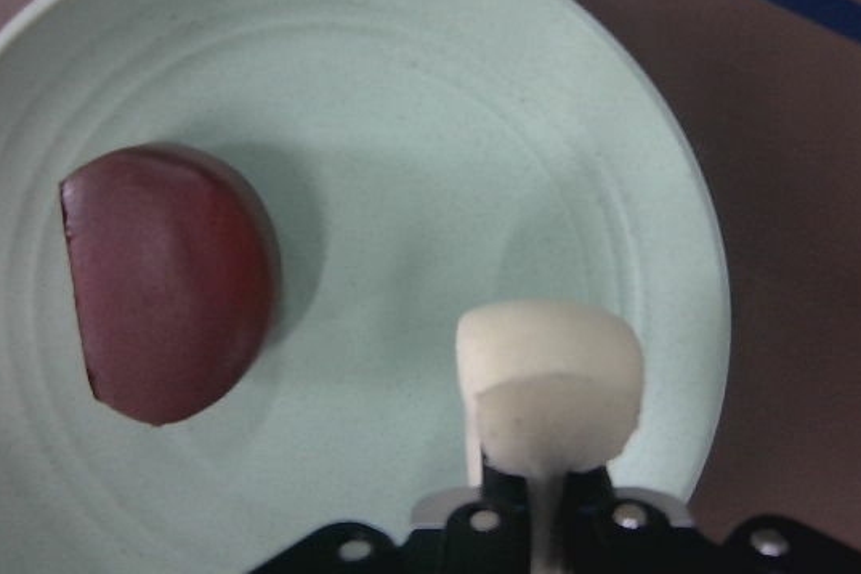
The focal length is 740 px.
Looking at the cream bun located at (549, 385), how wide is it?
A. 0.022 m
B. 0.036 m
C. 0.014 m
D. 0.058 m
B
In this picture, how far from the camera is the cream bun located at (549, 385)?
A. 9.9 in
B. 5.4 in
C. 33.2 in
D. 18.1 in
B
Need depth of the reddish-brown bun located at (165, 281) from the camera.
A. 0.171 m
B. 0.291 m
A
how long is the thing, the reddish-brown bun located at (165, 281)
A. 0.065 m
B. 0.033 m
A
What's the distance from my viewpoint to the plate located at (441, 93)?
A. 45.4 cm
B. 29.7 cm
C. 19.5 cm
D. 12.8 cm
C
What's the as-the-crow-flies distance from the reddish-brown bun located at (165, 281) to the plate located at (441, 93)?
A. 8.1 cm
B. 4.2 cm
A
